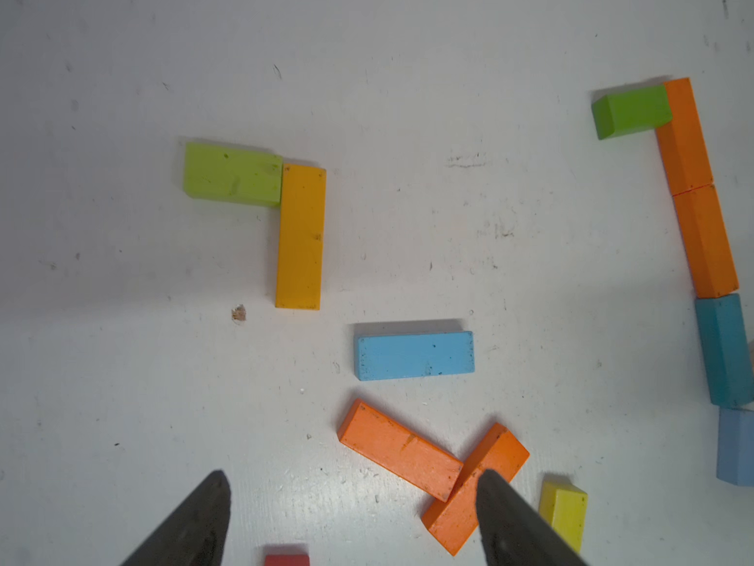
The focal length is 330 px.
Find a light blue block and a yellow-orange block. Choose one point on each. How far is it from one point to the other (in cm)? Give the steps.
Light blue block: pixel (406, 355), depth ≈ 23.1 cm
Yellow-orange block: pixel (302, 180), depth ≈ 22.0 cm
Offset in the image plane ≈ 13.3 cm
Depth offset = 23.1 − 22.0 = 1.1 cm
Total distance = √(offset in the image plane² + depth offset²) = √(13.3² + 1.1²) = 13.3 cm
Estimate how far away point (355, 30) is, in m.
0.249
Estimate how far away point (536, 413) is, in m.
0.262
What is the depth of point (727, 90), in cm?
31.4
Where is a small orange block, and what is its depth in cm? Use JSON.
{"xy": [706, 241], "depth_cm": 28.5}
